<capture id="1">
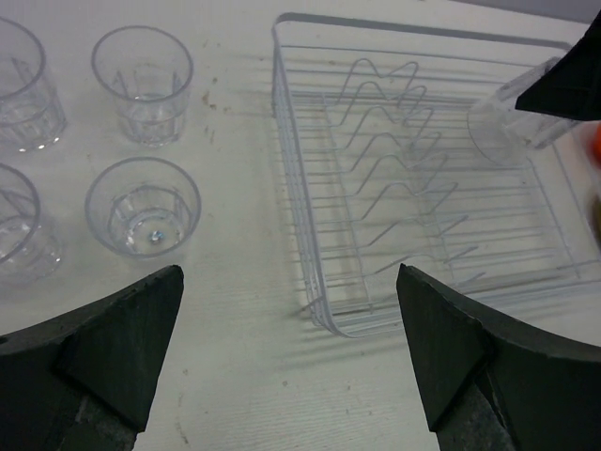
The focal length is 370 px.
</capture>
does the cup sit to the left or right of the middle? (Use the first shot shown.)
Left.
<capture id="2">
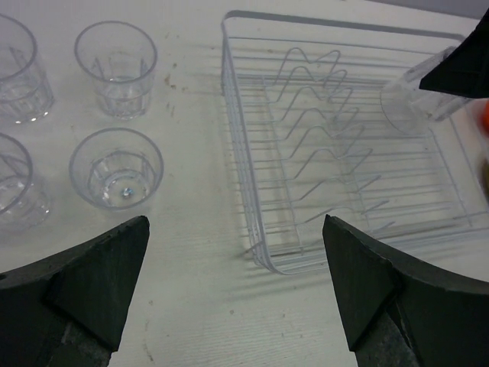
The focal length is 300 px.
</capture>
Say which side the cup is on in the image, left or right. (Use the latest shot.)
Left.
